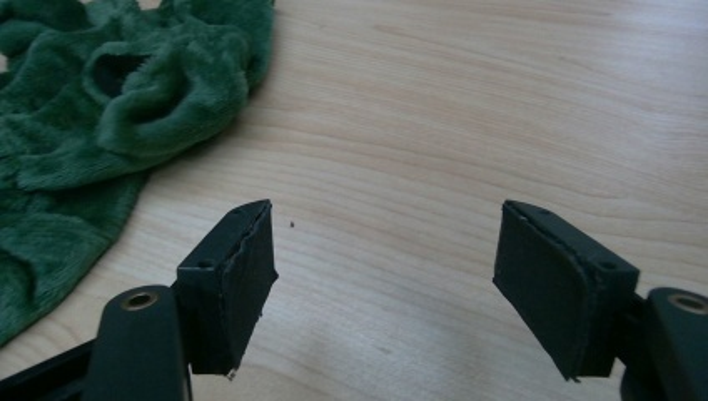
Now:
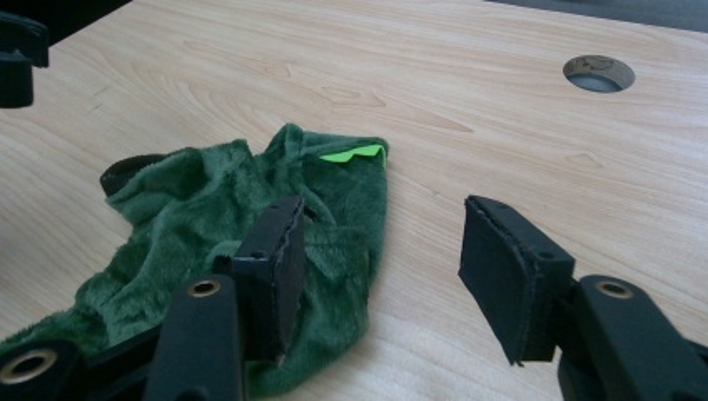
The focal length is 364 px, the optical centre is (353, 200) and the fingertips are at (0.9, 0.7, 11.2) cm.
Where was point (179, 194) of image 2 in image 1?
[57, 25]
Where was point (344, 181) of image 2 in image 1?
[228, 6]
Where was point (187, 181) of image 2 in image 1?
[67, 15]
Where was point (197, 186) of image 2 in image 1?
[80, 26]
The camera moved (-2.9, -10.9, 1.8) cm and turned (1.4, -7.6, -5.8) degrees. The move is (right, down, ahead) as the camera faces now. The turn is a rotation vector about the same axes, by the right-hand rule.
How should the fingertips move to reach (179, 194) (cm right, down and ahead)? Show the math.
In image 1: (57, 25)
Lens distortion: small
Corrected for the turn = (57, 25) rotated by (-1.4, 7.6, 5.8) degrees = (149, 27)
Disparity in y = 27 - 194 = -167 px
Pixels from centre = 27 - 200 = -173 px
Depth = (focal length * move down - pixels from centre * move ahead) / disparity = (364 * (-10.9) - (-173) * 1.8) / (-167) = (-3967.6 - (-311.4)) / (-167) = -3656.2 / (-167) = 21.9 cm
Right of the camera = (x - centre x) * depth / focal length = (179 - 353) * 21.9 / 364 = -10.5 cm
Down from the camera = (y - centre y) * depth / focal length = (194 - 200) * 21.9 / 364 = -0.4 cm
From the fingertips = (right, down, depth) - fingertips = (-10.5, -0.4, 21.9) - (0.9, 0.7, 11.2) = (-11.4, -1.1, 10.7) cm
Between the fingers? no
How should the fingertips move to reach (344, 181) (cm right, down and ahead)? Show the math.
In image 1: (228, 6)
Lens distortion: small
Corrected for the turn = (228, 6) rotated by (-1.4, 7.6, 5.8) degrees = (300, 14)
Disparity in y = 14 - 181 = -167 px
Pixels from centre = 14 - 200 = -186 px
Depth = (focal length * move down - pixels from centre * move ahead) / disparity = (364 * (-10.9) - (-186) * 1.8) / (-167) = (-3967.6 - (-334.8)) / (-167) = -3632.8 / (-167) = 21.8 cm
Right of the camera = (x - centre x) * depth / focal length = (344 - 353) * 21.8 / 364 = -0.5 cm
Down from the camera = (y - centre y) * depth / focal length = (181 - 200) * 21.8 / 364 = -1.1 cm
From the fingertips = (right, down, depth) - fingertips = (-0.5, -1.1, 21.8) - (0.9, 0.7, 11.2) = (-1.4, -1.8, 10.6) cm
Between the fingers? no
